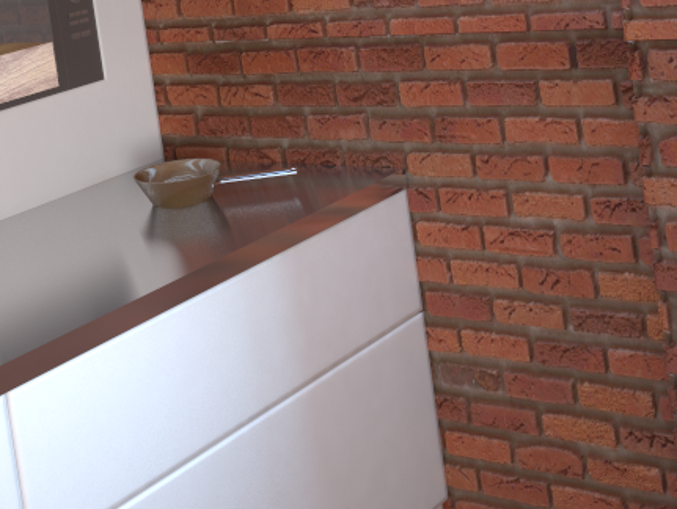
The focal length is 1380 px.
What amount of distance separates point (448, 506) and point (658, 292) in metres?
0.86

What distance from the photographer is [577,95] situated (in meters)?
2.80

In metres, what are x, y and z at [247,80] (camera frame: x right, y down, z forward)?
(-0.21, -0.41, 3.29)

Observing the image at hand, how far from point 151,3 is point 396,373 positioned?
3.50 ft

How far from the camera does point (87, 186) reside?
3295 mm

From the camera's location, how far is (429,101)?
118 inches

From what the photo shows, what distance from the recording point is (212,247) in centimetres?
268

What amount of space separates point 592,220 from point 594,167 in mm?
118

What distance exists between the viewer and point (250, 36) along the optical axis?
127 inches

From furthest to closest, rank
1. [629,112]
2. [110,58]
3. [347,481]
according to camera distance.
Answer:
[110,58]
[347,481]
[629,112]

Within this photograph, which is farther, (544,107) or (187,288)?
(544,107)

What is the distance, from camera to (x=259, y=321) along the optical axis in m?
2.72

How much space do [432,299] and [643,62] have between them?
82 cm

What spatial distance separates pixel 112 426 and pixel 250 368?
1.21 feet

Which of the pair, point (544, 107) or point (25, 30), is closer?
point (544, 107)

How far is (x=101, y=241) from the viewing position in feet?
9.24

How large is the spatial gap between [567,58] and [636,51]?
243mm

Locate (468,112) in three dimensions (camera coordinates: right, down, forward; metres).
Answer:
(0.28, -0.30, 2.97)

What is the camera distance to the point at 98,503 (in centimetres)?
240

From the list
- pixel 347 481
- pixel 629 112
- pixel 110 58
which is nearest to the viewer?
pixel 629 112

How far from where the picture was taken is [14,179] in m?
3.11

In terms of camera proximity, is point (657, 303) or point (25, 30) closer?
point (657, 303)

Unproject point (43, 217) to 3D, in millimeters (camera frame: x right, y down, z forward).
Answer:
(-650, -76, 3064)
